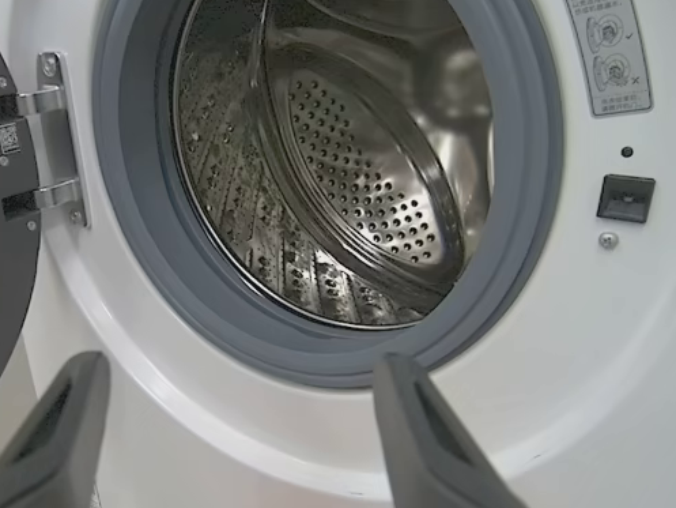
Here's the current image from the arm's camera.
Given the surface at (178, 177) and the surface at (53, 32), the farther one from the lens is the surface at (178, 177).
Of the surface at (423, 264) and the surface at (176, 198), nearest the camera position is the surface at (176, 198).
Relative to the camera, the surface at (597, 505) sits at a depth of 39.3 cm.
The depth at the surface at (529, 149) is 36.4 cm.
